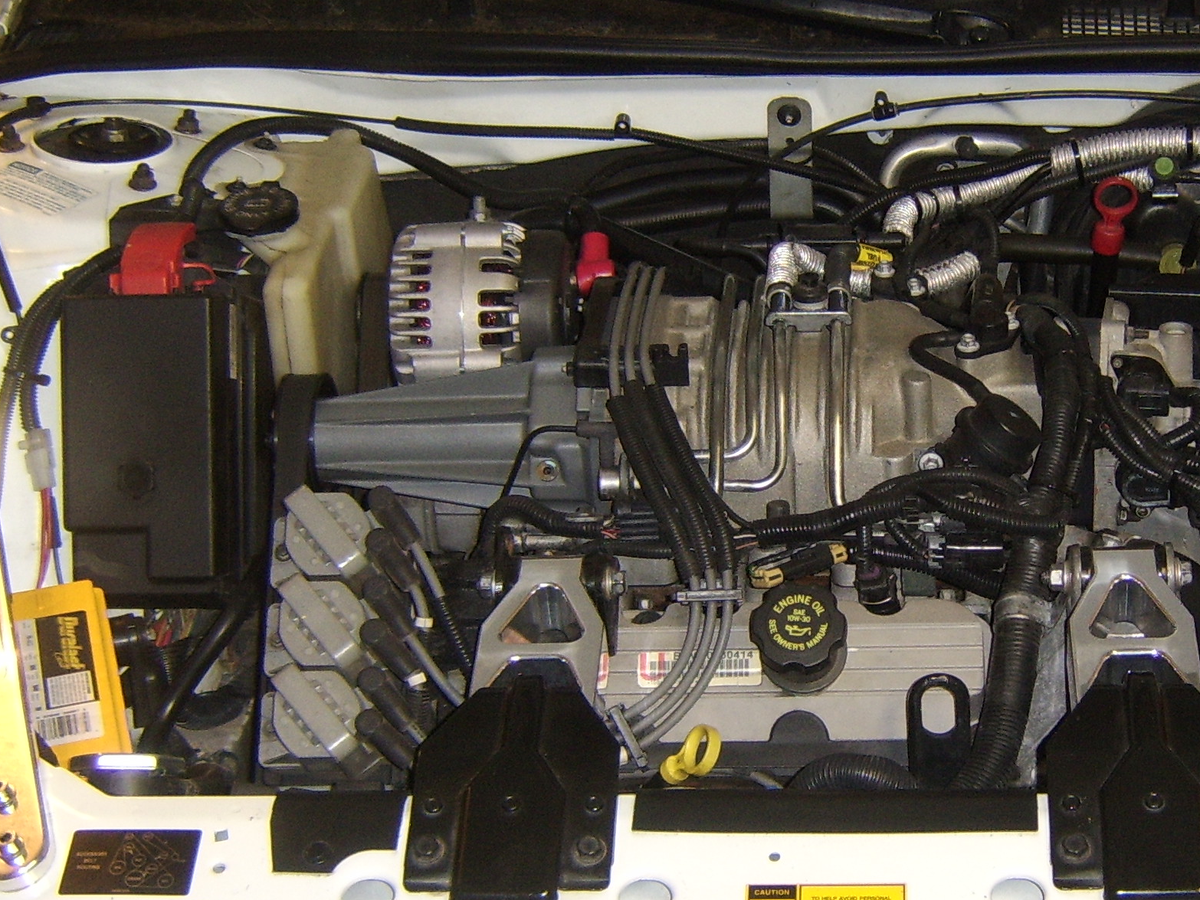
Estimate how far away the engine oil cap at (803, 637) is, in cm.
125.0
